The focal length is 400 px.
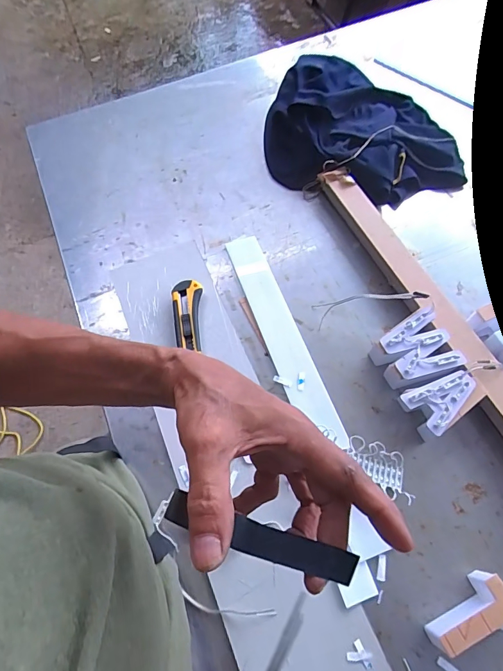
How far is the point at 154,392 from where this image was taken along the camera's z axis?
10.87 inches

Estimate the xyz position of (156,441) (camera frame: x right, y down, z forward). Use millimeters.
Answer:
(-120, 133, 496)

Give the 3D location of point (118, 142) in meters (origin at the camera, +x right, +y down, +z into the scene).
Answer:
(-0.239, -0.347, 0.711)

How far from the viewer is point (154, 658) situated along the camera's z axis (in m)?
0.269

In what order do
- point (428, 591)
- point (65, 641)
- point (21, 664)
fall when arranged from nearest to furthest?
point (21, 664), point (65, 641), point (428, 591)

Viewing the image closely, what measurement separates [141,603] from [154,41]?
8.771ft

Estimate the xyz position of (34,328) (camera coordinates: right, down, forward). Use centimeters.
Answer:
(-16.0, -0.5, 29.2)

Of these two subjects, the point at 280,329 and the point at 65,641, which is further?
the point at 280,329

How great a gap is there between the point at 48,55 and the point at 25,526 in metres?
2.699

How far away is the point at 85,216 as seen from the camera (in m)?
0.657

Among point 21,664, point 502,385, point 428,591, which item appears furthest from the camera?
point 502,385

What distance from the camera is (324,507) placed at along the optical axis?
0.791 ft

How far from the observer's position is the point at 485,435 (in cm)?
47.8

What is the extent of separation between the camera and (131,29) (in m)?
2.266

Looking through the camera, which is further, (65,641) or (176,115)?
(176,115)

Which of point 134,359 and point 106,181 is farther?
point 106,181

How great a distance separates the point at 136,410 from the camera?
0.517m

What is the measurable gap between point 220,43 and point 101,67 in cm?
66.1

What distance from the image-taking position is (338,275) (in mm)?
584

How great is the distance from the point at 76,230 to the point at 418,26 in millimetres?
860

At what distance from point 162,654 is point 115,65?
2.517m

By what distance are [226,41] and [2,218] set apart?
1552mm

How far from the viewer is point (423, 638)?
40.4 centimetres
